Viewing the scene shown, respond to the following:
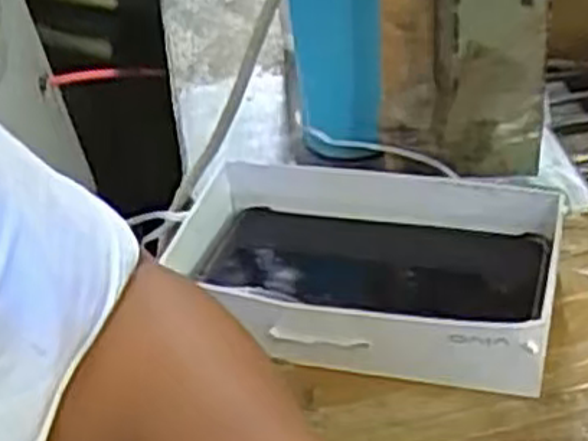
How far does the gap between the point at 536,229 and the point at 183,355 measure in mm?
243

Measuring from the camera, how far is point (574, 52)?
668 millimetres

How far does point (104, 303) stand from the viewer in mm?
323

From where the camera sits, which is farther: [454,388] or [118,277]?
[454,388]

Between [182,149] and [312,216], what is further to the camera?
[182,149]

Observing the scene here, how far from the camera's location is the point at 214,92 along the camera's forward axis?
68.0cm

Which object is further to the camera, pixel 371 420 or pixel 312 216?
pixel 312 216

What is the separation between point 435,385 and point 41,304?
223 millimetres

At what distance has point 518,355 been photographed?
1.392 ft

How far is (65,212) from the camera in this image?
304 mm

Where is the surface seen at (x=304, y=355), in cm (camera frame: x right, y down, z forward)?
(0.5, 6.4, 45.4)

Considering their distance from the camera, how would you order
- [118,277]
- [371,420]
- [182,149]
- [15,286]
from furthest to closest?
[182,149]
[371,420]
[118,277]
[15,286]

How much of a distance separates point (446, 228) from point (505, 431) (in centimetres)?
12.1

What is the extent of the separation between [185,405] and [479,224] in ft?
0.829

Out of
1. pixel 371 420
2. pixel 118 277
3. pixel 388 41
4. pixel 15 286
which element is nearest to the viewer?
pixel 15 286

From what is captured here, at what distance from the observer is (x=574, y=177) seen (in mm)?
569

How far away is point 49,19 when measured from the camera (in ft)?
4.002

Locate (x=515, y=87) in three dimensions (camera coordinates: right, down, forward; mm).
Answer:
(113, -68, 488)

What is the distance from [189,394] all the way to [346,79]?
0.425 meters

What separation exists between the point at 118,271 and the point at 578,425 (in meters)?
0.222

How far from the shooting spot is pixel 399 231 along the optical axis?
519 mm

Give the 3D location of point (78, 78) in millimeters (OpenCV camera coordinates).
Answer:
(-233, -154, 1087)

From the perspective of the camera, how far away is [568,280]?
499 mm
